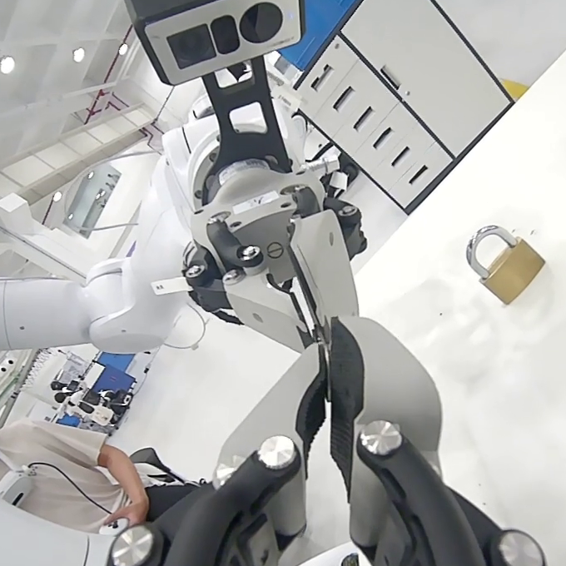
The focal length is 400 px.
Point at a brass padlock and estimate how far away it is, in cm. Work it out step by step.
Position in the image: (518, 264)
Endpoints: (481, 282), (520, 238)
Size in pixels = √((520 − 481)² + (282 − 238)²) = 59 px
True size ≈ 4.2 cm
Distance = focal length × true size / size in pixels = 400 × 4.2 / 59 = 28.5 cm
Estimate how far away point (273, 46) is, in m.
0.16
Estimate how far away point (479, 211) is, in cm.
41.8
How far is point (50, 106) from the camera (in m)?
4.49
